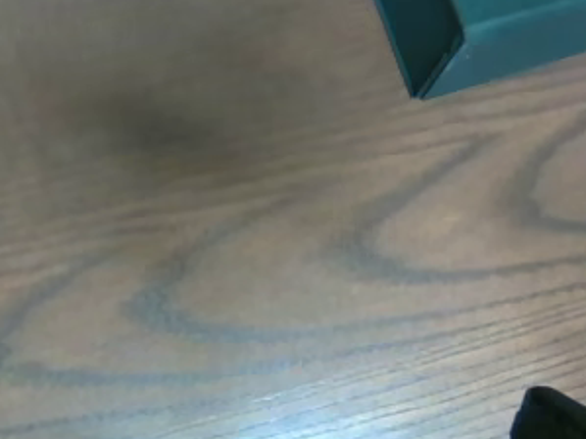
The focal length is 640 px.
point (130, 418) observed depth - 32.2 cm
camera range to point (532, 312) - 35.2 cm
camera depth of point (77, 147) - 34.2 cm
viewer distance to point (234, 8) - 36.5 cm
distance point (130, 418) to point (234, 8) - 23.4 cm
